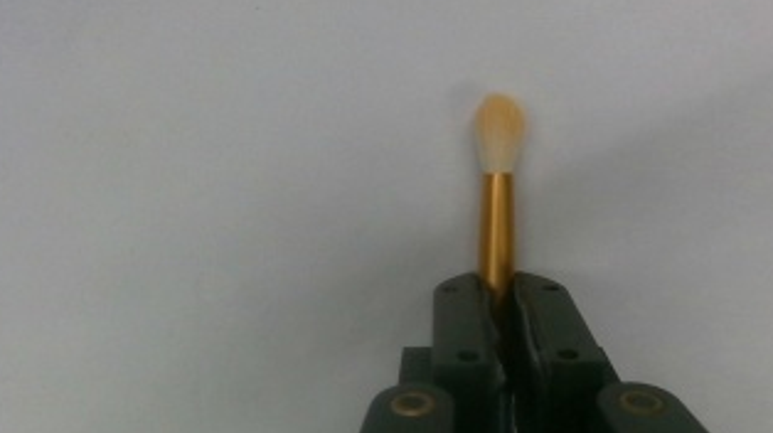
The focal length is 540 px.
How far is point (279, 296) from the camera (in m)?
0.10
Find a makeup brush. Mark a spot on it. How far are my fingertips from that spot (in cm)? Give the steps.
Where the fingertips would meet: pixel (491, 321), depth: about 11.4 cm
Makeup brush: pixel (498, 119), depth: about 9.8 cm
Forward = object depth - fingertip depth = 9.8 - 11.4 = -1.6 cm
Right of the fingertips: about 0.0 cm
Down from the fingertips: about -3.8 cm
Total distance = sqrt(forward^2 + right^2 + down^2) = sqrt((-1.6)^2 + 0.0^2 + (-3.8)^2) = 4.1 cm
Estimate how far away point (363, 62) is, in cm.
9.7
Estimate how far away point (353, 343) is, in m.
0.11
